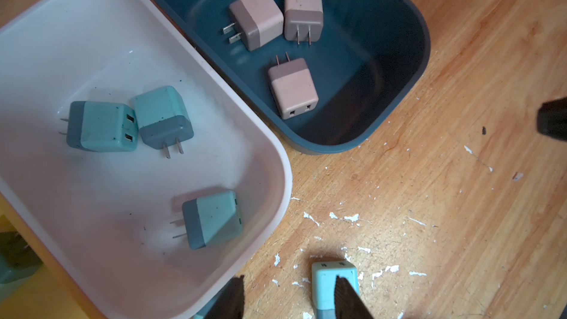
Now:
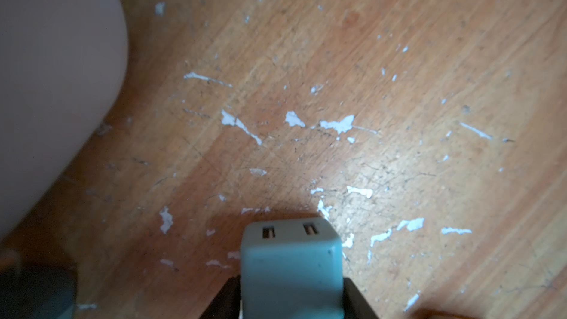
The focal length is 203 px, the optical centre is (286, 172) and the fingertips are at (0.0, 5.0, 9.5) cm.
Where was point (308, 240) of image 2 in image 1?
[341, 267]
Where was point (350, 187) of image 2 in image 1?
[359, 247]
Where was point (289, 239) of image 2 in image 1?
[333, 267]
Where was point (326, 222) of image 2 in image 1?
[349, 263]
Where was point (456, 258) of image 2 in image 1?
[420, 290]
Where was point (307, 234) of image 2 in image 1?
[340, 265]
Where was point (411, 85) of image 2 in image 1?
[382, 201]
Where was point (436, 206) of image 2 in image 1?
[404, 259]
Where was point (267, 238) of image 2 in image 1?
[324, 266]
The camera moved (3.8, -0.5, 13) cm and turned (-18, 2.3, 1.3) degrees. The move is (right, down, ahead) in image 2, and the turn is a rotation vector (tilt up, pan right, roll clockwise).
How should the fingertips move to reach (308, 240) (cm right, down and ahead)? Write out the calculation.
Match in image 1: (341, 267)
Lens distortion: small, but non-square pixels can throw off triangulation
Depth ≈ 7.5 cm
Right of the camera = (x - centre x) * depth / focal length = (308 - 286) * 7.5 / 203 = 0.8 cm
Down from the camera = (y - centre y) * depth / focal length = (240 - 172) * 7.5 / 203 = 2.5 cm
From the fingertips = (right, down, depth) - fingertips = (0.8, 2.5, 7.5) - (0.0, 5.0, 9.5) = (0.8, -2.5, -2.0) cm
Between the fingers? no
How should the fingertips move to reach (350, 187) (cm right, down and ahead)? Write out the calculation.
Match in image 1: (359, 247)
Lens distortion: small
Without the rotation = (359, 247) rotated by (18, -2.3, -1.3) degrees = (347, 178)
Disparity in y = 178 - 187 = -9 px, too small to triangulate
Depth ≈ 10.1 cm
Right of the camera = (x - centre x) * depth / focal length = (350 - 286) * 10.1 / 203 = 3.2 cm
Down from the camera = (y - centre y) * depth / focal length = (187 - 172) * 10.1 / 203 = 0.7 cm
From the fingertips = (right, down, depth) - fingertips = (3.2, 0.7, 10.1) - (0.0, 5.0, 9.5) = (3.2, -4.3, 0.6) cm
Between the fingers? no
